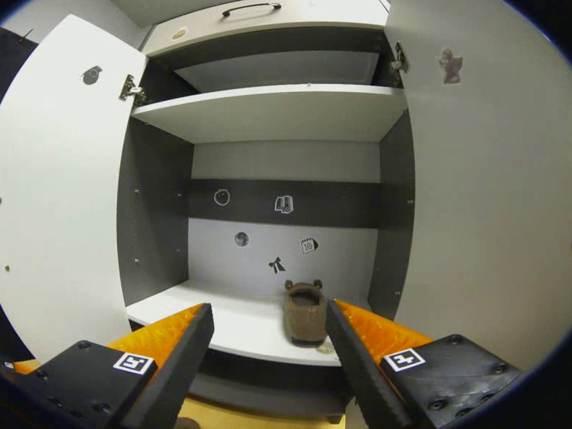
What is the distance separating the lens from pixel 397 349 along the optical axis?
82 mm

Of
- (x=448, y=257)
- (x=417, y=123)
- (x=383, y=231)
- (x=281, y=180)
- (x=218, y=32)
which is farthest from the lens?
(x=281, y=180)

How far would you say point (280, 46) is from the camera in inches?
13.77

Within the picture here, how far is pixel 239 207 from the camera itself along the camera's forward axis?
22.90 inches

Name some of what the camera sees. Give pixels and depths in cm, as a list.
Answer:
- shelf (246,321): 41.4 cm

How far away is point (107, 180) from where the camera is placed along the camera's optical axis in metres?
0.31

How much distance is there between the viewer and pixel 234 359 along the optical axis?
48.9 cm

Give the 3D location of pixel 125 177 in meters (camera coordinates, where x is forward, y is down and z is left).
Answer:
(0.359, -0.077, 0.303)

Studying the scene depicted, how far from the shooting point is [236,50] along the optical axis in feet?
1.17

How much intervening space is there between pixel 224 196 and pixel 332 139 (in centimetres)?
32.1

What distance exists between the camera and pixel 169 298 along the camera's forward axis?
0.46 metres

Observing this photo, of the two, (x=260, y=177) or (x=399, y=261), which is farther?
(x=260, y=177)

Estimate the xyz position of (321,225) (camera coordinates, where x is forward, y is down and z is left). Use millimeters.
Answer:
(551, 30, -86)

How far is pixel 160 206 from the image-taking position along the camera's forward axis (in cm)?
48.3

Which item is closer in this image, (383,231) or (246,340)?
(246,340)

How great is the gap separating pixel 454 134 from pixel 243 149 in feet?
1.67

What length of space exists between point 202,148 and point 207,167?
6.7 cm

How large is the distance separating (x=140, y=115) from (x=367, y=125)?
0.46m
